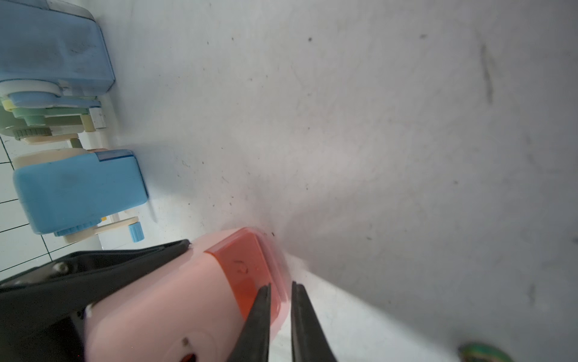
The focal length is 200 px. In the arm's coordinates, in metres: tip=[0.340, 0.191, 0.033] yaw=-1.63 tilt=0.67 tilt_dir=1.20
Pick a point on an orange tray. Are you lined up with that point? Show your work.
Orange tray: at (247, 266)
Going straight down, the gripper lands at: (304, 272)
Offset right in the image ≈ -0.023 m
Offset up in the image ≈ 0.005 m
Image right, in the arm's axes = (cos(yaw), sin(yaw)) = (cos(-1.63), sin(-1.63)) = (-0.059, -0.998)
Image up, in the arm's axes = (-sin(yaw), cos(yaw)) = (0.998, -0.059)
Move = offset right * image right + offset up * image up = -0.023 * (-0.059, -0.998) + 0.005 * (0.998, -0.059) = (0.006, 0.023) m
New position = tip + move = (0.340, 0.191) + (0.006, 0.023) = (0.346, 0.214) m
Length of the move = sqrt(0.006^2 + 0.023^2) = 0.024 m
Lined up (within 0.02 m)? 0.024 >= 0.02, so no
